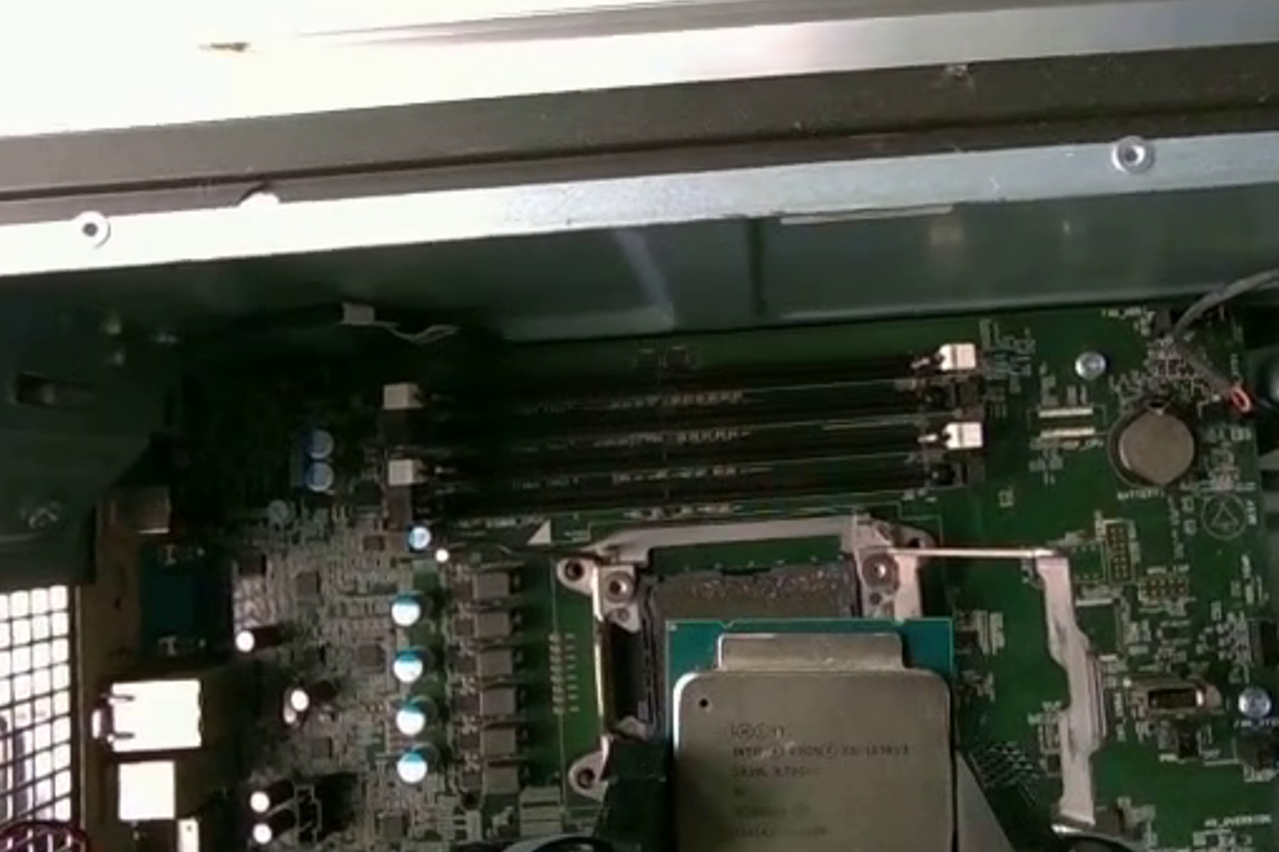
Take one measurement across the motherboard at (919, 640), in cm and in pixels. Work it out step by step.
Actual span ≈ 27.9 cm
Endpoints: (257, 673), (1276, 623)
Span in the image = √((1276 − 257)² + (673 − 623)²) = 1020 px
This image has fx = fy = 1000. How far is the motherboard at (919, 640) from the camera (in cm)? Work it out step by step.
Depth = focal length × actual span / span in the image = 1000 × 27.9 / 1020 = 27.4 cm
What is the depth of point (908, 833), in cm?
14.8
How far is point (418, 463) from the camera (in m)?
0.263
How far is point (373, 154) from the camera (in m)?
0.131
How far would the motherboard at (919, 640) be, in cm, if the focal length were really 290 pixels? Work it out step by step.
Depth = focal length × actual span / span in the image = 290 × 27.9 / 1020 = 7.9 cm
